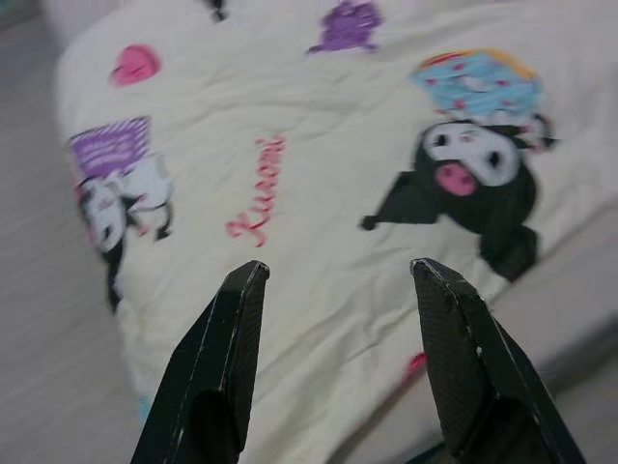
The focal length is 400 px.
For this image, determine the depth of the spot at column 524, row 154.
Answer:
43.5 centimetres
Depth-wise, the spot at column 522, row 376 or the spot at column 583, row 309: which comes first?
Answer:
the spot at column 522, row 376
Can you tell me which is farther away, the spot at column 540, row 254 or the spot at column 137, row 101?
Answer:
the spot at column 137, row 101
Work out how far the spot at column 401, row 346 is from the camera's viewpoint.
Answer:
35.9 centimetres
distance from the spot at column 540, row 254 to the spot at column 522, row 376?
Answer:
38.9 centimetres
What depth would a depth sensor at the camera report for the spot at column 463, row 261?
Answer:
38.9 centimetres
